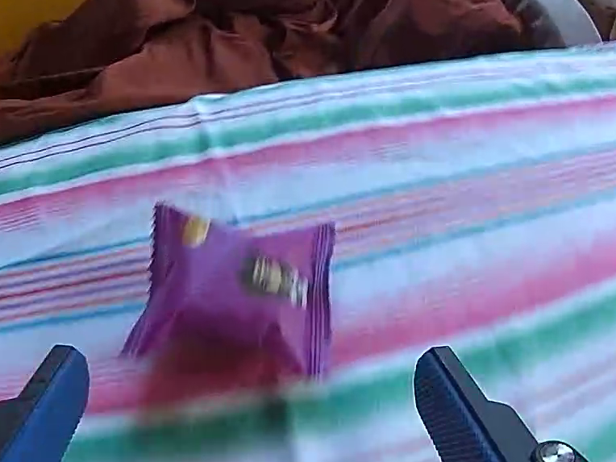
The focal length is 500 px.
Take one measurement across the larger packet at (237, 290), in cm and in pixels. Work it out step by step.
Real size ≈ 5.7 cm
Edges: (150, 281), (330, 301)
Size in the image = sqrt((330 - 150)^2 + (301 - 281)^2) = 181 px
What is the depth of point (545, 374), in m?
0.140
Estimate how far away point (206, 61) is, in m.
0.352
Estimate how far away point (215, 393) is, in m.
0.149
